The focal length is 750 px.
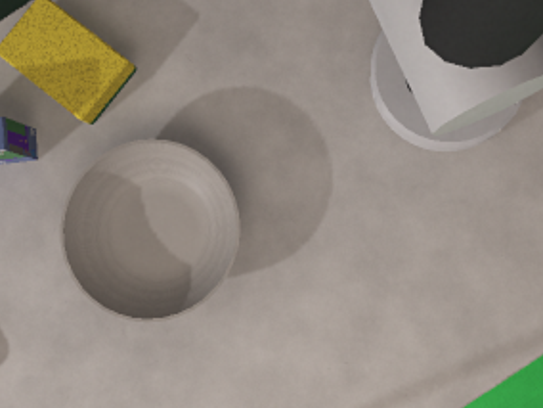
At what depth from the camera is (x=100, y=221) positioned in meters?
0.692

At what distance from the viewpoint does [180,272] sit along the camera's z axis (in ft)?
2.249

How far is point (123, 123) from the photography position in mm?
706

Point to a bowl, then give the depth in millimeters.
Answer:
(150, 230), 692 millimeters

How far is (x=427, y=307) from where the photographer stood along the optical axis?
660mm

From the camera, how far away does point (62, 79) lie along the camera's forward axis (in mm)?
684

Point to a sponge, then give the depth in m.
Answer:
(65,60), 0.685 m
